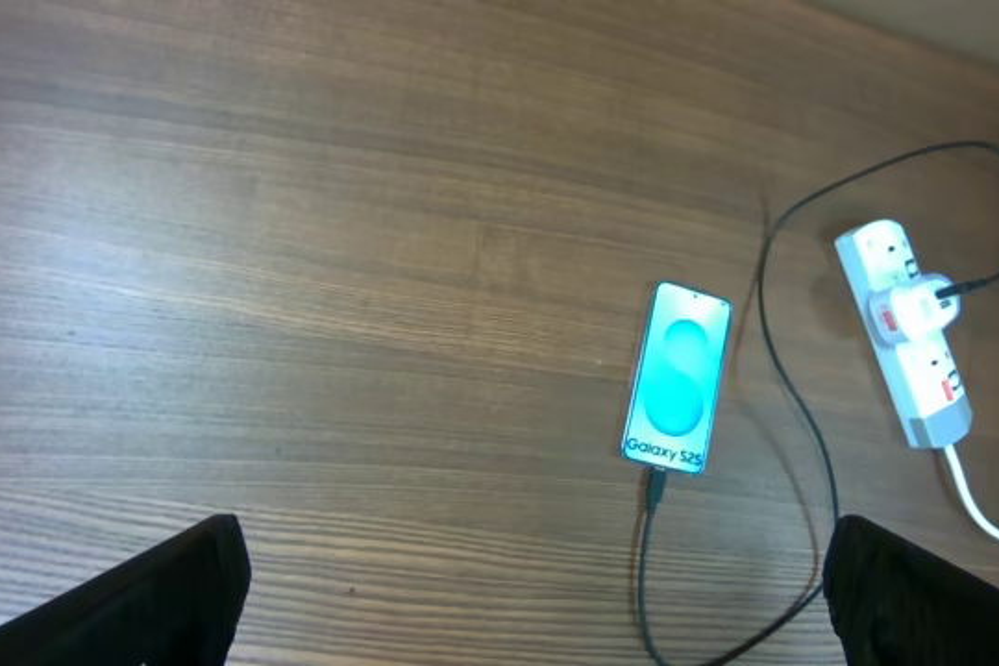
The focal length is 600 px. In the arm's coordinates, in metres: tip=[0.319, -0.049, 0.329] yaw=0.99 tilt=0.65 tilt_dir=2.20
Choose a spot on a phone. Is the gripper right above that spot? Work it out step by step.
Phone: at (683, 345)
Spot straight below the gripper: (414, 450)
Gap right in the picture ≈ 0.209 m
Gap up in the picture ≈ 0.084 m
Picture right, in the arm's axes = (cos(yaw), sin(yaw)) = (cos(0.99), sin(0.99)) = (0.549, 0.836)
Picture up, in the arm's axes = (-sin(yaw), cos(yaw)) = (-0.836, 0.549)
Move = gap right × picture right + gap up × picture up = 0.209 × (0.549, 0.836) + 0.084 × (-0.836, 0.549) = (0.045, 0.221) m
Goal = tip + move = (0.319, -0.049) + (0.045, 0.221) = (0.364, 0.172) m
Length of the move = √(0.045² + 0.221²) = 0.226 m
Lined up (within 0.02 m)? 0.226 ≥ 0.02, so no
